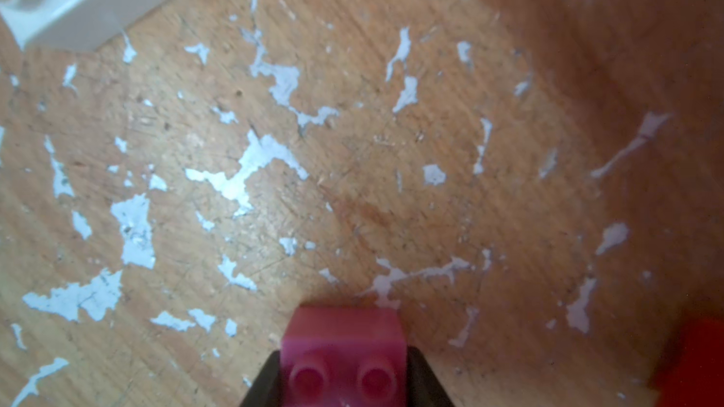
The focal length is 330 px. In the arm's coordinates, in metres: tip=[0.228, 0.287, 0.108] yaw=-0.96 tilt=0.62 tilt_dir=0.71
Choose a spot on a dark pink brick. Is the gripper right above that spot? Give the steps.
Dark pink brick: pixel (344, 390)
Going straight down, the gripper lands at: (346, 366)
Offset right in the picture ≈ 0.000 m
Offset up in the picture ≈ -0.003 m
Picture right, in the arm's axes = (cos(yaw), sin(yaw)) = (cos(-0.96), sin(-0.96)) = (0.574, -0.819)
Picture up, in the arm's axes = (-sin(yaw), cos(yaw)) = (0.819, 0.574)
Move = offset right · picture right + offset up · picture up = 0.000 · (0.574, -0.819) + (-0.003) · (0.819, 0.574) = (-0.002, -0.002) m
Target = tip + move = (0.228, 0.287) + (-0.002, -0.002) = (0.226, 0.285) m
Length of the move = √((-0.002)² + (-0.002)²) = 0.003 m
Lined up (within 0.02 m)? 0.003 < 0.02, so yes
